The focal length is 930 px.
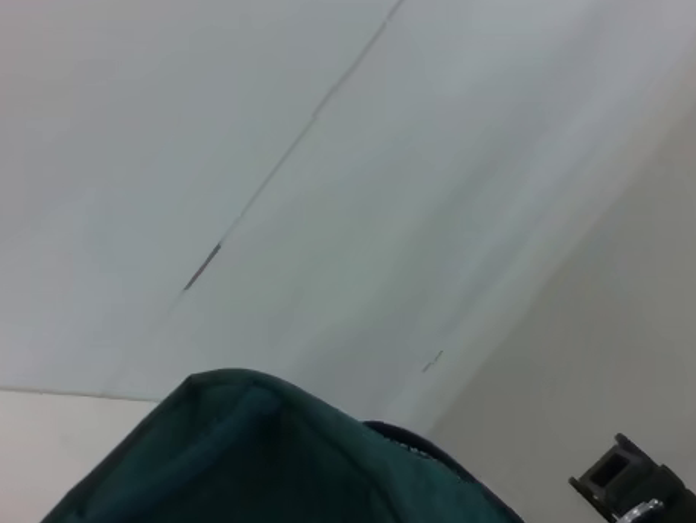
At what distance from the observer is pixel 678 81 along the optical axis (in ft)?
4.518

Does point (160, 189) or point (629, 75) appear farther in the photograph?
point (629, 75)

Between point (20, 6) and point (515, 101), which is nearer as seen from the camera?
point (20, 6)

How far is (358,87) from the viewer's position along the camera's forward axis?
671mm

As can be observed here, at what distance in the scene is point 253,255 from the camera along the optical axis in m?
0.710

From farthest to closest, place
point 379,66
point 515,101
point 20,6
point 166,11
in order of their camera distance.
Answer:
point 515,101
point 379,66
point 166,11
point 20,6

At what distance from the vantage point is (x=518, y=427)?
1607 mm

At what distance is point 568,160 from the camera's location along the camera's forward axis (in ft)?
3.976

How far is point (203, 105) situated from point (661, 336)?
1209 millimetres

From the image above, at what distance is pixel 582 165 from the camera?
4.162 feet

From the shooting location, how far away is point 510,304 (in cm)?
148.6

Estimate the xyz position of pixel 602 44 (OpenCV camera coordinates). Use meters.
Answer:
(0.272, -0.231, 1.016)

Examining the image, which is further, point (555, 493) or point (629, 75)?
point (555, 493)

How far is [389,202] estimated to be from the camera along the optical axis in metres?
0.847

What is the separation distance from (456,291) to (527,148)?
0.764 ft

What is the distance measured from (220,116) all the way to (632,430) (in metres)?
1.195

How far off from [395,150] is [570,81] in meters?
0.319

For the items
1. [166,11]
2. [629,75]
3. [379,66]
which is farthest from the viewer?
[629,75]

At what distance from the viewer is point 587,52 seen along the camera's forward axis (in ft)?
3.265

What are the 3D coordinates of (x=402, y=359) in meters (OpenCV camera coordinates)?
(0.072, 0.129, 1.219)

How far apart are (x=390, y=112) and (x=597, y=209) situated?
88.6 cm

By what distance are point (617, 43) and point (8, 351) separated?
77.1cm

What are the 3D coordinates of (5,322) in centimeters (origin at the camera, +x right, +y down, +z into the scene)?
(-19.8, 3.5, 53.5)
